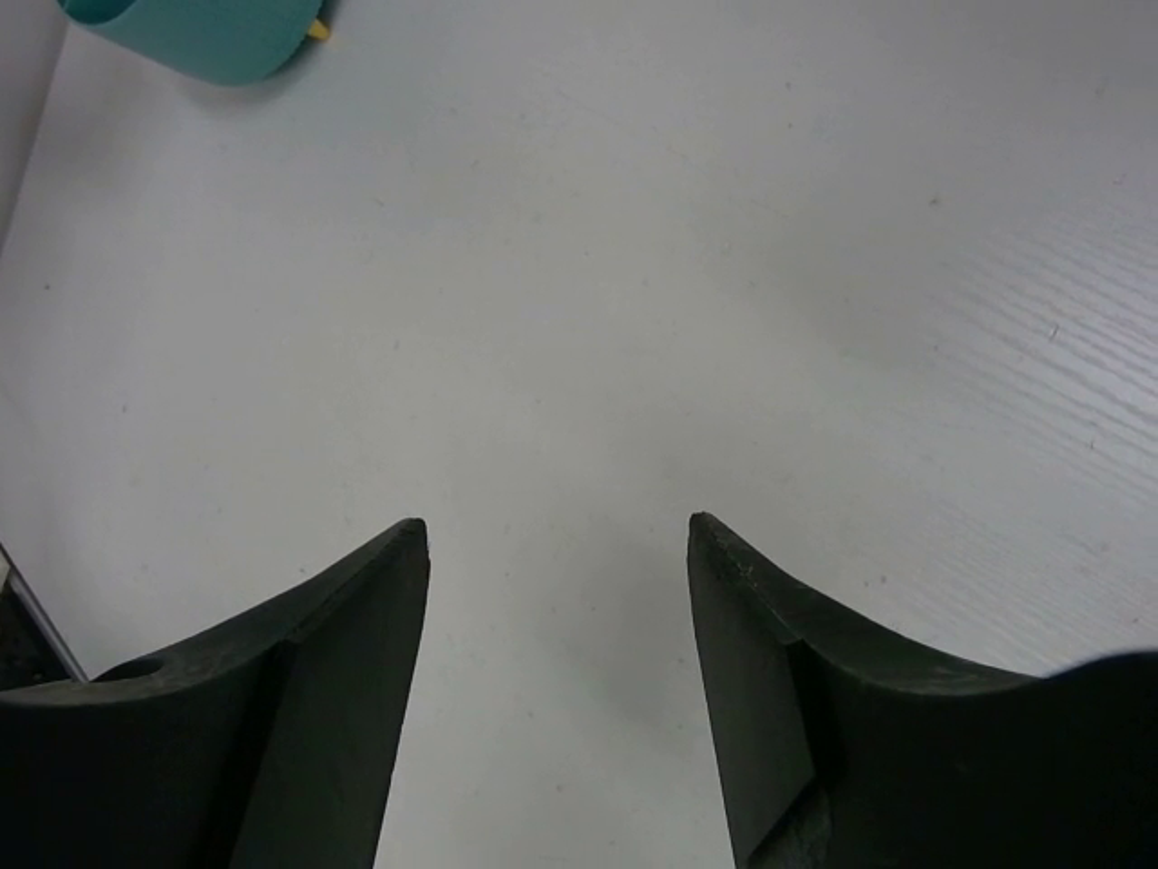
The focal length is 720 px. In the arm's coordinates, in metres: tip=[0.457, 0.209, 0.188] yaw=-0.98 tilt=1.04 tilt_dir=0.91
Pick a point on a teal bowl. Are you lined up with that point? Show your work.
Teal bowl: at (214, 40)
Spot straight below the gripper: (756, 516)
Error right in the image: about -0.266 m
Error up in the image: about 0.253 m
Image right, in the arm's axes = (cos(yaw), sin(yaw)) = (cos(-0.98), sin(-0.98)) = (0.557, -0.830)
Image up, in the arm's axes = (-sin(yaw), cos(yaw)) = (0.830, 0.557)
Move = error right * image right + error up * image up = -0.266 * (0.557, -0.830) + 0.253 * (0.830, 0.557) = (0.062, 0.362) m
New position = tip + move = (0.457, 0.209) + (0.062, 0.362) = (0.519, 0.571) m
Distance to move = sqrt(0.062^2 + 0.362^2) = 0.367 m
Lined up (within 0.02 m)? 0.367 >= 0.02, so no
